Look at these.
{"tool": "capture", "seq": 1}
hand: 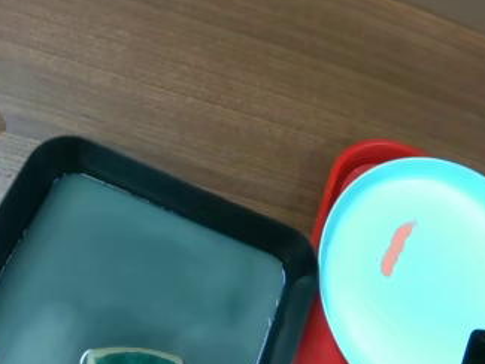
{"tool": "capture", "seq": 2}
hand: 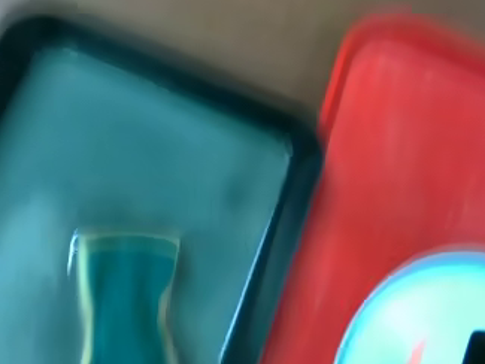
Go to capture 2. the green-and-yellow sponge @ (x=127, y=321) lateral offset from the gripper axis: left: 5 cm
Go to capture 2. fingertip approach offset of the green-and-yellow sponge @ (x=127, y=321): 13 cm
